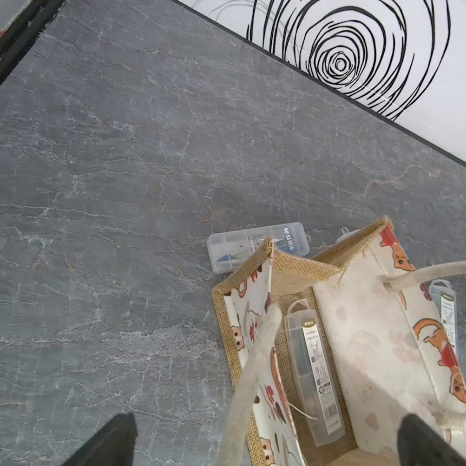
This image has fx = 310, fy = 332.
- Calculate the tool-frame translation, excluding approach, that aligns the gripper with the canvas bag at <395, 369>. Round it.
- right by 13 cm, down by 15 cm
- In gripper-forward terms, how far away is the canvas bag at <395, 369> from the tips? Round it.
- ~16 cm
